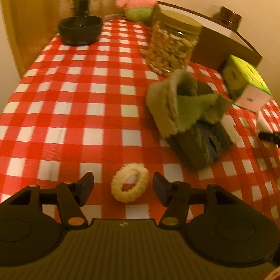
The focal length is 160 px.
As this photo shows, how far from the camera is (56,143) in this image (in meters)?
0.205

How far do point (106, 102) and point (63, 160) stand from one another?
12.4 cm

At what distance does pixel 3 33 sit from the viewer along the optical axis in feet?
0.565

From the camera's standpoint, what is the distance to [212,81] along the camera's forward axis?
380 mm

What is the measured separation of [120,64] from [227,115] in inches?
10.47

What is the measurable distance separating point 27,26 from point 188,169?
1.403 feet

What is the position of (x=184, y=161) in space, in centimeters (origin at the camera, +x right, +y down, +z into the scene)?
(6.7, 3.3, 23.1)

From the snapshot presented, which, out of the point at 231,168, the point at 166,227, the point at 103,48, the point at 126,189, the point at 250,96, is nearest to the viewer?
the point at 166,227

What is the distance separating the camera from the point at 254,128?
32.1 centimetres

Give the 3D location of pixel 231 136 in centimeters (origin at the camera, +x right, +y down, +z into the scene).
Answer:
(16.7, -0.6, 25.8)

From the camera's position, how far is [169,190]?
10.0 centimetres

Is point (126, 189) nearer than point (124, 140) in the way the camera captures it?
Yes

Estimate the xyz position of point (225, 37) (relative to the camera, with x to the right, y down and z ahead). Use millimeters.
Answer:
(238, -269, 323)

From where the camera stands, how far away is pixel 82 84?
27.7cm

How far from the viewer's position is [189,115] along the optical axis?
226 millimetres

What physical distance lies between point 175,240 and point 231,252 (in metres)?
0.023

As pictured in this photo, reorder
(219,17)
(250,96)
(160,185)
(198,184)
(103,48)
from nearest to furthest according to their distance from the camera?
1. (160,185)
2. (198,184)
3. (250,96)
4. (103,48)
5. (219,17)

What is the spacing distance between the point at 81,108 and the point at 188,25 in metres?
0.251

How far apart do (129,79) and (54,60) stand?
0.617ft

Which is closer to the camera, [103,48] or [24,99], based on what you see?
[24,99]

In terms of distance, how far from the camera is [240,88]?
319 millimetres

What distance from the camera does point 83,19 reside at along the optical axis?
0.286m

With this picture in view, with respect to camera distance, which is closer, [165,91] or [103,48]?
[165,91]
